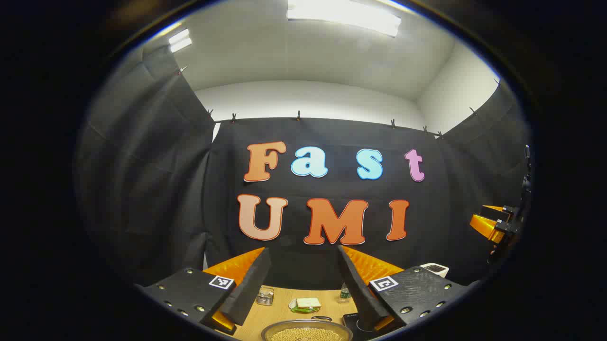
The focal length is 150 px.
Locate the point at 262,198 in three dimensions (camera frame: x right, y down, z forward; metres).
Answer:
(-0.218, 0.157, 0.758)

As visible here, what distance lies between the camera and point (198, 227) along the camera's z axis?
0.69m

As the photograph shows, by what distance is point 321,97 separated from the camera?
1.71m

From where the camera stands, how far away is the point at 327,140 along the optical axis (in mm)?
886

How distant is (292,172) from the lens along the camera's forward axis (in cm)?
80.2

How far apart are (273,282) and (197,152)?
101.7cm

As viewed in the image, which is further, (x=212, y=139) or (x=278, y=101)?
(x=278, y=101)

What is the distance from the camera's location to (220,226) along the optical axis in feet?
2.37

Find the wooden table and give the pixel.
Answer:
(280, 310)

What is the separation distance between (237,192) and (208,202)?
215mm

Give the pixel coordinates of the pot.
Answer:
[307, 331]

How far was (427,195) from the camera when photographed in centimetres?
68.3

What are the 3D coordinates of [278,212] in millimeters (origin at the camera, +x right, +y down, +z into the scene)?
(-126, 236, 728)

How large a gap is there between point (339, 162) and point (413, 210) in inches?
21.71

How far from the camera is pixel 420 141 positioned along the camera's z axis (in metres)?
0.83

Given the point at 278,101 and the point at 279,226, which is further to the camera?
the point at 278,101

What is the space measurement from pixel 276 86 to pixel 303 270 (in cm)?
234.2

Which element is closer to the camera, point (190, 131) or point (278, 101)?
point (190, 131)

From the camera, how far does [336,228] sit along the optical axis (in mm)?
695
